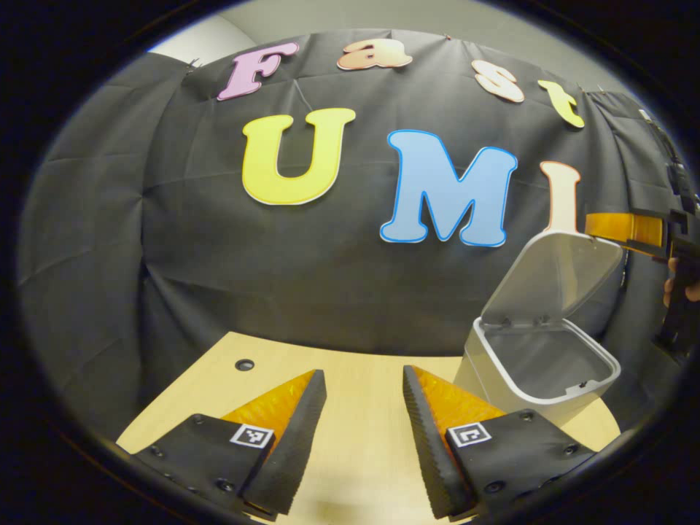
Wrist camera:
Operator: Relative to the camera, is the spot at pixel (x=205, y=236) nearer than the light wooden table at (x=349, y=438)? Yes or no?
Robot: no
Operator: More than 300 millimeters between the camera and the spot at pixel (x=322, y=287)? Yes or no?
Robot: yes
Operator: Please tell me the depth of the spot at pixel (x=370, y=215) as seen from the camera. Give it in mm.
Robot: Its depth is about 612 millimeters.
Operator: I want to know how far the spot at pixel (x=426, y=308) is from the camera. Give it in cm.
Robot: About 64.7 centimeters.
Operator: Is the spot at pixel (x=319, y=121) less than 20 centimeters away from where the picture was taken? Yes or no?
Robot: no
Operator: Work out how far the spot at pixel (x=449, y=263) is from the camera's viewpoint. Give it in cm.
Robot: The depth is 60.8 centimeters.
